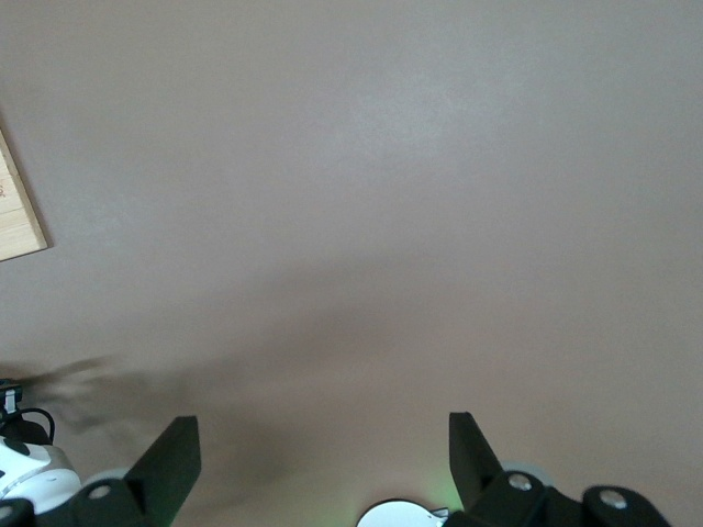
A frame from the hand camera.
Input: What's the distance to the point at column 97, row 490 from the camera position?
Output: 10.3 centimetres
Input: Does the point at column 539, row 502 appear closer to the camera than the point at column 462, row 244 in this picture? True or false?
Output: true
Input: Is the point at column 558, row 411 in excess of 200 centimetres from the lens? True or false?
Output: false
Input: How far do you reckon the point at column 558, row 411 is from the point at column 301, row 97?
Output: 62.4 centimetres
